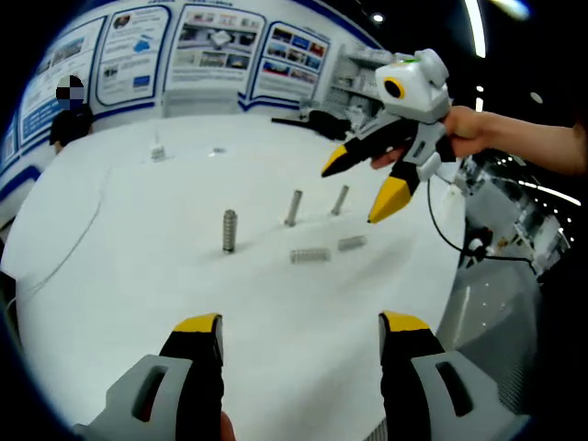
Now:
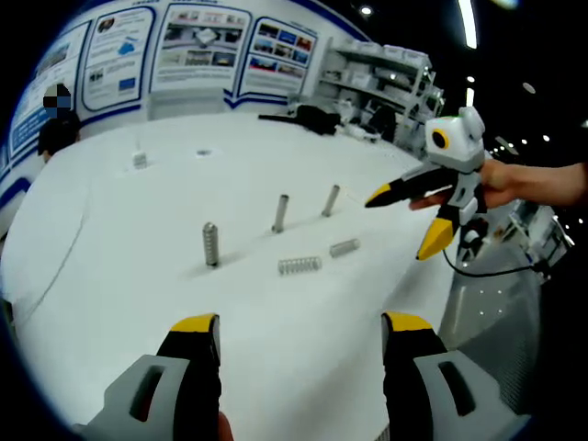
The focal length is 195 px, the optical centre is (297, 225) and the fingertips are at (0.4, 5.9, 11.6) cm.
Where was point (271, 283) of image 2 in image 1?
[283, 272]
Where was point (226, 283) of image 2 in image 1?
[240, 270]
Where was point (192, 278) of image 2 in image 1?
[207, 263]
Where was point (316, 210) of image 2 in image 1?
[326, 209]
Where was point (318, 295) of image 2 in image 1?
[326, 285]
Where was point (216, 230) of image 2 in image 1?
[236, 216]
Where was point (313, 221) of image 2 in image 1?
[323, 218]
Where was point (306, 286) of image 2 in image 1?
[315, 277]
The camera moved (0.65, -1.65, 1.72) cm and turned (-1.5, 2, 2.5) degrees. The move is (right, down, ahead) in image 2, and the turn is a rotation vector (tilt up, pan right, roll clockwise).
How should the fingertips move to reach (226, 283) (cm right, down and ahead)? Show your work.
Match in image 1: (240, 270)
Lens distortion: too large to triangulate
Depth ≈ 19.4 cm
Right of the camera ≈ -7.6 cm
Down from the camera ≈ 6.3 cm
Offset = (right, down, depth) − fingertips = (-7.6, 6.3, 19.4) − (0.4, 5.9, 11.6) = (-8.0, 0.4, 7.8) cm
Between the fingers? no
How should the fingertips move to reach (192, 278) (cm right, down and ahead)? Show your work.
Match in image 1: (207, 263)
Lens distortion: too large to triangulate
Depth ≈ 18.5 cm
Right of the camera ≈ -11.4 cm
Down from the camera ≈ 5.8 cm
Offset = (right, down, depth) − fingertips = (-11.4, 5.8, 18.5) − (0.4, 5.9, 11.6) = (-11.8, -0.1, 6.9) cm
Between the fingers? no
